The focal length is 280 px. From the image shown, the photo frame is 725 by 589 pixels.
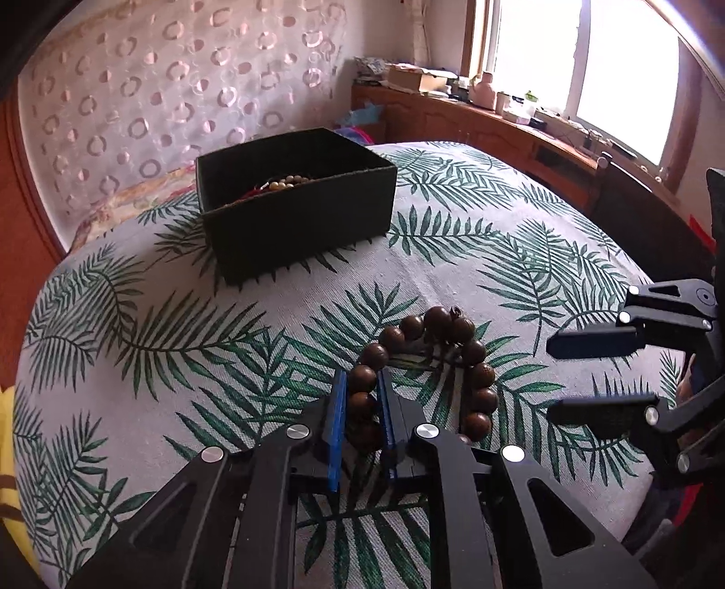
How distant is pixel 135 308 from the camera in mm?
154

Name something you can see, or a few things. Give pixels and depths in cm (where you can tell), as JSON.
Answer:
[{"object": "window ledge", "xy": [556, 139]}, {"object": "patterned curtain", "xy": [180, 81]}, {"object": "brown wooden bead bracelet", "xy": [470, 353]}, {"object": "black open box", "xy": [300, 226], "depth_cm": 16.5}]

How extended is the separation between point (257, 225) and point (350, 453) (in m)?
0.13

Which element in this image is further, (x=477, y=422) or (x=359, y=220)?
(x=359, y=220)

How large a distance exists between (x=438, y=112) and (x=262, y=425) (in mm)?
1698

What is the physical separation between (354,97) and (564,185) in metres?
1.69

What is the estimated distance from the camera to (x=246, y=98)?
137.6cm

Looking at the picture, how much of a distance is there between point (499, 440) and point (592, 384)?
0.281 ft

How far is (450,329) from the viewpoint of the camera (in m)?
0.14

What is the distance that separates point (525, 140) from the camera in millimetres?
937

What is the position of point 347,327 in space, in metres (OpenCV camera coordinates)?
(-0.008, 0.011, 0.154)

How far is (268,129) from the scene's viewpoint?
162.7cm

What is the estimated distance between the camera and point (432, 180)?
28.4 cm

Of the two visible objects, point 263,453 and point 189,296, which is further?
point 189,296

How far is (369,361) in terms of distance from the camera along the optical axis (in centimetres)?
13.2

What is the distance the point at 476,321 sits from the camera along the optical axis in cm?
16.0

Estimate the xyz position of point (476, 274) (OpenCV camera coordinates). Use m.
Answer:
(0.082, -0.025, 0.187)

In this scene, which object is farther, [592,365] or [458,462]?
[592,365]
